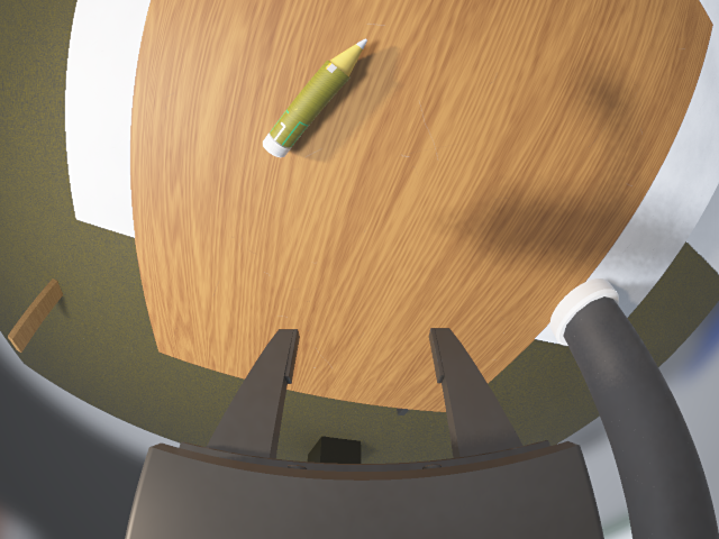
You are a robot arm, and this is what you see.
Q: is the camera less than 20 centimetres away from the marker at column 311, row 101
Yes or no?
A: Yes.
Q: What depth does the camera see pixel column 327, row 364 at, in centimetres? Spell it out.
A: Thirty-two centimetres.
Q: Find the distance between pixel column 327, row 364 and the marker at column 311, row 101. (Unit: centimetres) Spell it out.
A: Twenty-six centimetres.
Q: Give me the range from the camera to pixel column 449, row 91. (Unit: centimetres) Spell it out.
A: Fifteen centimetres.
Q: Looking at this photo, would you say pixel column 387, row 241 is nearer to the camera than pixel column 485, row 299? Yes or no?
A: Yes.
Q: Pixel column 220, row 165 — depth, in centimetres? Spell it out.
A: Eighteen centimetres.
Q: What's the range from the camera to pixel column 401, row 299, in centimetres? Spell it out.
A: Twenty-six centimetres.
